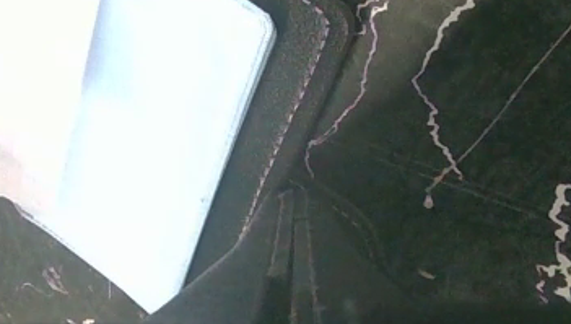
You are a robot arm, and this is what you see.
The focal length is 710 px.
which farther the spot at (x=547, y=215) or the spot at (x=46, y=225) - the spot at (x=46, y=225)
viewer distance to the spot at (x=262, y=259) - 102 mm
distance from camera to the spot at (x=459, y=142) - 130 mm
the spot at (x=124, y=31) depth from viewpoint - 145 mm
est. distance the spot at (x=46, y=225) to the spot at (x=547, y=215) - 125 mm
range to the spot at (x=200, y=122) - 148 mm
